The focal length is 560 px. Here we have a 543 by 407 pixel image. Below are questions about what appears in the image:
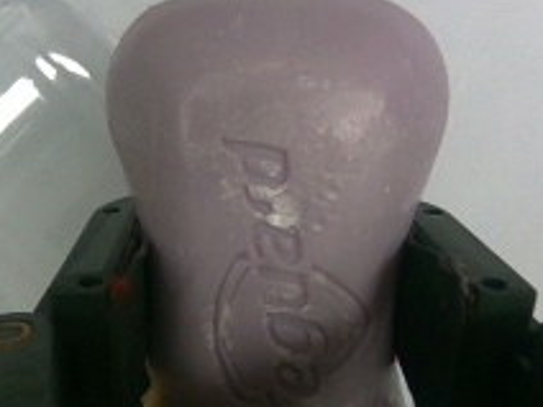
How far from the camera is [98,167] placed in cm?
15.5

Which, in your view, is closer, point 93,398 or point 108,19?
point 93,398

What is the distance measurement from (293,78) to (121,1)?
0.098 metres

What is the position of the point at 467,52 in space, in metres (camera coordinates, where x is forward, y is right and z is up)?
(0.161, 0.053, 0.042)

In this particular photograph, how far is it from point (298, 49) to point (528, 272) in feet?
0.391

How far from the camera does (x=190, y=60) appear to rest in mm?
77

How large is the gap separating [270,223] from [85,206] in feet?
0.305

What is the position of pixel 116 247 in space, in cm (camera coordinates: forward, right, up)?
(8.2, -2.3, -0.7)

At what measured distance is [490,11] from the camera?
0.161 m

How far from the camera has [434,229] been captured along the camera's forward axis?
0.302 feet

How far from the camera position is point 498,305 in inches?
2.91

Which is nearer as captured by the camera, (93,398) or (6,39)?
(93,398)

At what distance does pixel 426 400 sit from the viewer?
3.26 inches

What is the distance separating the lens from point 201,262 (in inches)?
3.15

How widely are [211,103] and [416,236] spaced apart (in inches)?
1.56

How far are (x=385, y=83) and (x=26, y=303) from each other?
0.410 feet

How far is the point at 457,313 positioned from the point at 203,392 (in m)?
0.038

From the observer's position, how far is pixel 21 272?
155 mm

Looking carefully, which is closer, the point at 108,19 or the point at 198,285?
the point at 198,285

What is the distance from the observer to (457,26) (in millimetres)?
160

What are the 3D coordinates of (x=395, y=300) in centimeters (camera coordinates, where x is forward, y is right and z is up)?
(9.1, 2.0, -1.6)
